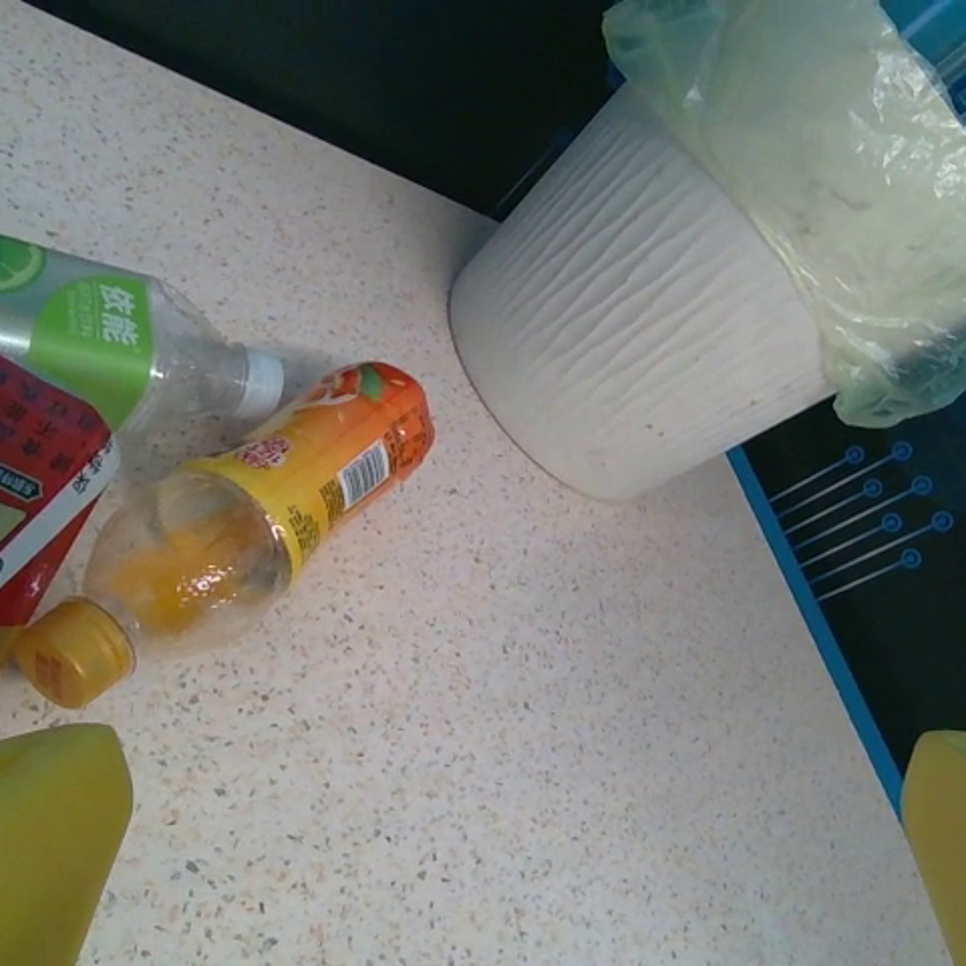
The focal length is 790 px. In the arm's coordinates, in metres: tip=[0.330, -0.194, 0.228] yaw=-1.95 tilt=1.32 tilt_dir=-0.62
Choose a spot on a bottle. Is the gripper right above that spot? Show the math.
Bottle: at (196, 554)
Going straight down, the gripper lands: below the image
Gap right in the image ~ -0.002 m
Gap up in the image ~ 0.121 m
Image right, in the arm's axes = (cos(yaw), sin(yaw)) = (cos(-1.95), sin(-1.95)) = (-0.370, -0.929)
Image up, in the arm's axes = (-sin(yaw), cos(yaw)) = (0.929, -0.370)
Move = gap right * image right + gap up * image up = -0.002 * (-0.370, -0.929) + 0.121 * (0.929, -0.370) = (0.113, -0.043) m
Goal = tip + move = (0.330, -0.194) + (0.113, -0.043) = (0.443, -0.237) m
Distance to move = sqrt(0.113**2 + (-0.043)**2) = 0.121 m
Lined up (within 0.02 m)? 0.121 >= 0.02, so no
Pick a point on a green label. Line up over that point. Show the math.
Green label: at (93, 341)
Going straight down, the gripper lands: below the image
Gap right in the image ~ -0.060 m
Gap up in the image ~ 0.184 m
Image right, in the arm's axes = (cos(yaw), sin(yaw)) = (cos(-1.95), sin(-1.95)) = (-0.370, -0.929)
Image up, in the arm's axes = (-sin(yaw), cos(yaw)) = (0.929, -0.370)
Move = gap right * image right + gap up * image up = -0.060 * (-0.370, -0.929) + 0.184 * (0.929, -0.370) = (0.193, -0.012) m
Goal = tip + move = (0.330, -0.194) + (0.193, -0.012) = (0.523, -0.206) m
Distance to move = sqrt(0.193**2 + (-0.012)**2) = 0.193 m
Already lined up (within 0.02 m)? 0.193 >= 0.02, so no
